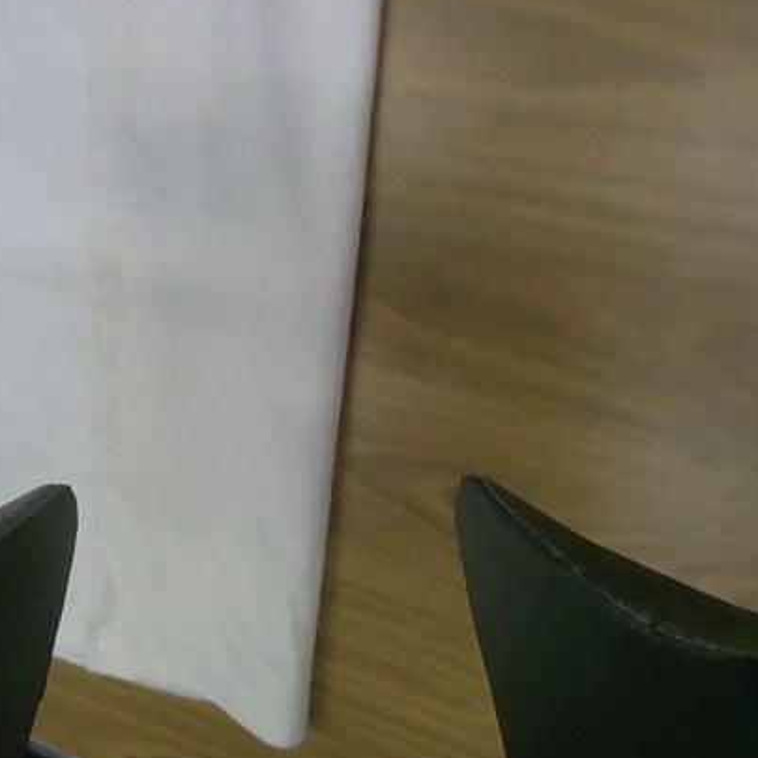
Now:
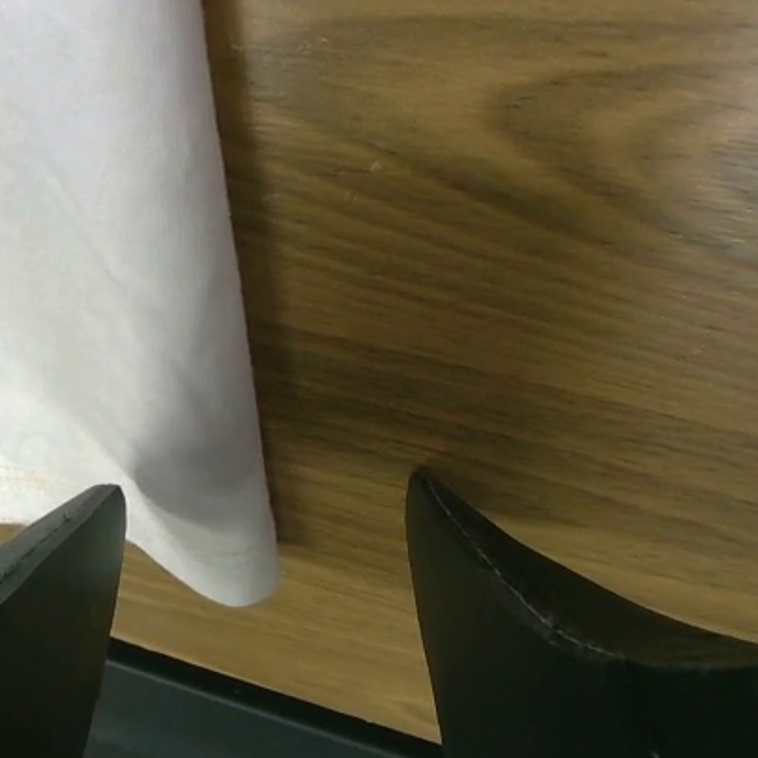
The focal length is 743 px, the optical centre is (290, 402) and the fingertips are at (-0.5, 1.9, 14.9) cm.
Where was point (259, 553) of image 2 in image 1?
[299, 711]
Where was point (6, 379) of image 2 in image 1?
[177, 585]
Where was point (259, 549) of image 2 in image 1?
[300, 708]
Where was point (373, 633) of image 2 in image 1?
out of view
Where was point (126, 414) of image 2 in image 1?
[244, 613]
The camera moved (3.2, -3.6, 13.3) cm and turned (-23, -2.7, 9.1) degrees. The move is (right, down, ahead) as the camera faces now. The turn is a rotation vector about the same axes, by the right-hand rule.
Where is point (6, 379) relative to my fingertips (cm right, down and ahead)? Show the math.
In image 1: (177, 585)
Lens distortion: small
Corrected for the turn = (177, 585) rotated by (23, 2.7, -9.1) degrees = (221, 296)
Disparity in x = 221 − 6 = 215 px
Pixels from centre = 221 − 290 = -69 px
Depth = (focal length × move right − pixels from centre × move ahead) / disparity = (743 × 3.2 − (-69) × 13.3) / 215 = (2377.6 − (-917.7)) / 215 = 3295.3 / 215 = 15.3 cm
Right of the camera = (x − centre x) × depth / focal length = (6 − 290) × 15.3 / 743 = -5.8 cm
Down from the camera = (y − centre y) × depth / focal length = (379 − 402) × 15.3 / 743 = -0.5 cm
Offset = (right, down, depth) − fingertips = (-5.8, -0.5, 15.3) − (-0.5, 1.9, 14.9) = (-5.3, -2.4, 0.4) cm
Between the fingers? no
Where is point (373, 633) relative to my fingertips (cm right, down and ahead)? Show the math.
In image 1: out of view, so can't triangulate
Depth by eye ≈ 19.1 cm
Right of the camera = (x − centre x) × depth / focal length = (373 − 290) × 19.1 / 743 = 2.1 cm
Down from the camera = (y − centre y) × depth / focal length = (633 − 402) × 19.1 / 743 = 5.9 cm
Offset = (right, down, depth) − fingertips = (2.1, 5.9, 19.1) − (-0.5, 1.9, 14.9) = (2.6, 4.0, 4.2) cm
Between the fingers? no
